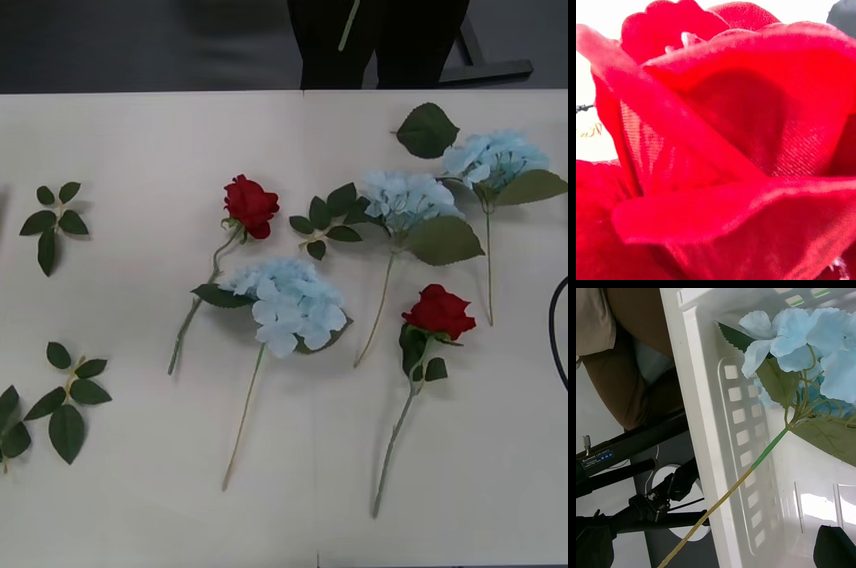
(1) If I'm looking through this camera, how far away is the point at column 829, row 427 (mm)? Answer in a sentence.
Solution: The point at column 829, row 427 sits about 231 mm away.
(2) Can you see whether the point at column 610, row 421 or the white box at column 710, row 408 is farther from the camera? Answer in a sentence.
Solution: That would be the point at column 610, row 421.
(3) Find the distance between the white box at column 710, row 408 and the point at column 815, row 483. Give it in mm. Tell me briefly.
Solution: Roughly 169 mm.
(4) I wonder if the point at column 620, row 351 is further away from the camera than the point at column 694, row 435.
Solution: yep
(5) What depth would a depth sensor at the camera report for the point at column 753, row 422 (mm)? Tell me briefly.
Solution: About 282 mm.
